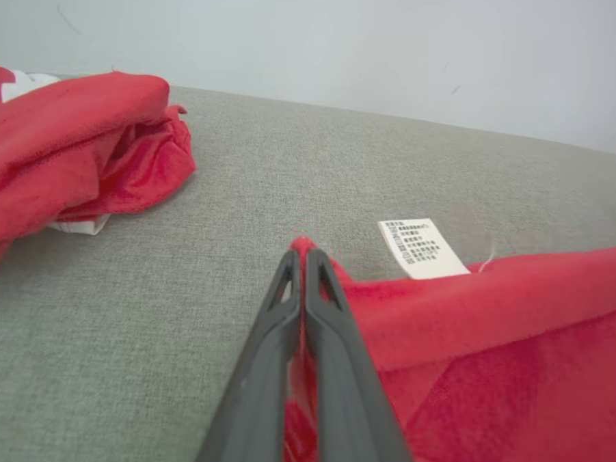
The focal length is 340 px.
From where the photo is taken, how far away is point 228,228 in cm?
17.9

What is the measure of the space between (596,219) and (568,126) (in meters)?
0.423

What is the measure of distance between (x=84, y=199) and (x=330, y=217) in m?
0.125

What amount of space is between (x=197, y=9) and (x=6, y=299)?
0.418 m

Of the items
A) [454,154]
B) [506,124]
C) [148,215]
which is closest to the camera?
[148,215]

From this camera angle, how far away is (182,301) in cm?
14.6

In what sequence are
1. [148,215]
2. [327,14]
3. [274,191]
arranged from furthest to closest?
[327,14] → [274,191] → [148,215]

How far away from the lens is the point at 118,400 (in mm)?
117

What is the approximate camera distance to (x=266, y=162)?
0.759ft

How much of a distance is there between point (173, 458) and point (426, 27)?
53.4cm

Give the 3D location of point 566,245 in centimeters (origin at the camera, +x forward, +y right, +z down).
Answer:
(22.5, 17.2, 0.9)

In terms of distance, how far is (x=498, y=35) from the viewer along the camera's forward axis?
468 millimetres

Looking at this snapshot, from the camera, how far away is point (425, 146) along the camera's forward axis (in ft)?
0.992

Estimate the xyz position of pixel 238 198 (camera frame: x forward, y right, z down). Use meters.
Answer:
(0.198, -0.042, -0.019)

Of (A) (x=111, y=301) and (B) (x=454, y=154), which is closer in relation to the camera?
(A) (x=111, y=301)

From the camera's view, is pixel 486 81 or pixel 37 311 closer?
pixel 37 311

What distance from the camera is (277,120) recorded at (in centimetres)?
29.6

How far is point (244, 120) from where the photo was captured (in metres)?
0.283

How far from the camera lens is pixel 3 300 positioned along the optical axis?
5.15 inches

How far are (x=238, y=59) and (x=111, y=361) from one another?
43.9 centimetres

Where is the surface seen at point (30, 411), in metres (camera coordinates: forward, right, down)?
(0.109, -0.097, 0.064)

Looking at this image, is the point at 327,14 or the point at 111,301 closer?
the point at 111,301

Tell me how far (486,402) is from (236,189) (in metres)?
0.164
